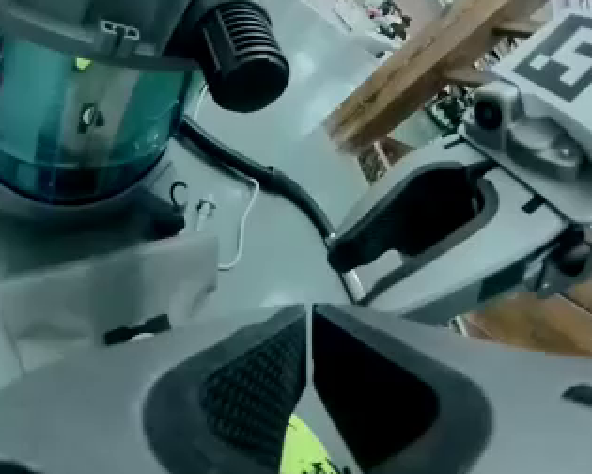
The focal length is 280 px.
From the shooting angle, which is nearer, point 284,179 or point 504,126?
point 504,126

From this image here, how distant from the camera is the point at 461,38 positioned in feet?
2.050

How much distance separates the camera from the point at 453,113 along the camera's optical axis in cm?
304.1

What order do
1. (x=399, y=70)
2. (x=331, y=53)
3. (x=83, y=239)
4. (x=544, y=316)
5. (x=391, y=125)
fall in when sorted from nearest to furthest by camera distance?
1. (x=83, y=239)
2. (x=544, y=316)
3. (x=399, y=70)
4. (x=391, y=125)
5. (x=331, y=53)

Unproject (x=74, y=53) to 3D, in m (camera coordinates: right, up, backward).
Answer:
(-0.143, 0.107, -0.127)

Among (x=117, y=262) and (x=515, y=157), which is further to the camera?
(x=117, y=262)

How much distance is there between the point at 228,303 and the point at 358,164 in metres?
0.786

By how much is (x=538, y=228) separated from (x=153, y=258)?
372 millimetres

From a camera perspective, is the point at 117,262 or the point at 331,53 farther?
the point at 331,53

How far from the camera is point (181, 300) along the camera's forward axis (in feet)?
1.272

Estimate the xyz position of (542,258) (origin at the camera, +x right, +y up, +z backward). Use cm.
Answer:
(11.7, -1.6, -11.3)

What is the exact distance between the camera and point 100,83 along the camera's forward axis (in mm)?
171

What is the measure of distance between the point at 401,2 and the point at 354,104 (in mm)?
6080

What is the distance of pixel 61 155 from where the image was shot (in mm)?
224

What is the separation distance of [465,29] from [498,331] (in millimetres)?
892

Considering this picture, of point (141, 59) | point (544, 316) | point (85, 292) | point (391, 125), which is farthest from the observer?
point (391, 125)

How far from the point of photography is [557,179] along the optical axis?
4.03 inches

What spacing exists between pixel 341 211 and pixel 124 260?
62.6 centimetres

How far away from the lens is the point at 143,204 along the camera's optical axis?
1.241ft

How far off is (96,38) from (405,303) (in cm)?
22.1

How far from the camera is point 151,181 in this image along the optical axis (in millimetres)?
366

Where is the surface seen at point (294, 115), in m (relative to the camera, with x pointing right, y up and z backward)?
(-0.008, 0.422, -0.930)

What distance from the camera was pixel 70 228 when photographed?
0.357 metres
